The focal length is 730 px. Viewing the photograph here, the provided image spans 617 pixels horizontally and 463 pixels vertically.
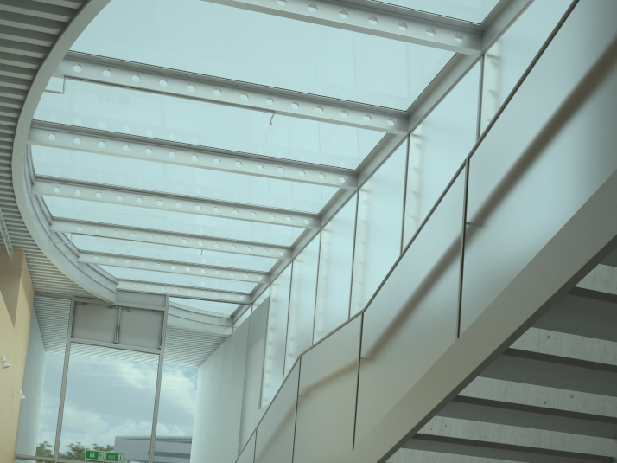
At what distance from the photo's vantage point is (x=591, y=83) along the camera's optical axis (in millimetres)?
3228

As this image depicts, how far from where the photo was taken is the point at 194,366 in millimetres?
16404

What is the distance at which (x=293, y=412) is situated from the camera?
649 cm

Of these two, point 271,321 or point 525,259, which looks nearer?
point 525,259

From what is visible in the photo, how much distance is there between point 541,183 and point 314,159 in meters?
7.55

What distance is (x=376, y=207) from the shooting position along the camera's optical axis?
1028 centimetres

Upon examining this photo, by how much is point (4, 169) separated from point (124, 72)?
2.50 metres

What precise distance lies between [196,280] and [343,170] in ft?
21.1

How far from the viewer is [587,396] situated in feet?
16.6

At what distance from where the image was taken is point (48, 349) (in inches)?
614

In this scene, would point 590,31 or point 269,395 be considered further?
point 269,395

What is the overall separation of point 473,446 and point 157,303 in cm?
1306

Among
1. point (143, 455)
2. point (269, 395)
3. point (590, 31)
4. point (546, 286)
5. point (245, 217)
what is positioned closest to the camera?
point (546, 286)

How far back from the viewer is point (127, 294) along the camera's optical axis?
54.2 feet

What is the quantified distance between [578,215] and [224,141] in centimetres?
775

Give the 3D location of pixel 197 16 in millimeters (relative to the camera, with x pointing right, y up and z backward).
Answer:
(-1074, 1971, -8003)

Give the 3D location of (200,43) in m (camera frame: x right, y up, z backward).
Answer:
(-1.11, 1.82, -8.41)

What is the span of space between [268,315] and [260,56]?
7.70 meters

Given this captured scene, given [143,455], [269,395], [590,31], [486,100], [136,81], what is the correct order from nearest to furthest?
[590,31] → [486,100] → [136,81] → [269,395] → [143,455]

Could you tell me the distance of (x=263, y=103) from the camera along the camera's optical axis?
9.19 m

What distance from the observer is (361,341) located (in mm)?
5152

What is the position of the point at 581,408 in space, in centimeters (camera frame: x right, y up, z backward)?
(193, -120, -507)

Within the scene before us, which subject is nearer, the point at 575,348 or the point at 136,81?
the point at 575,348
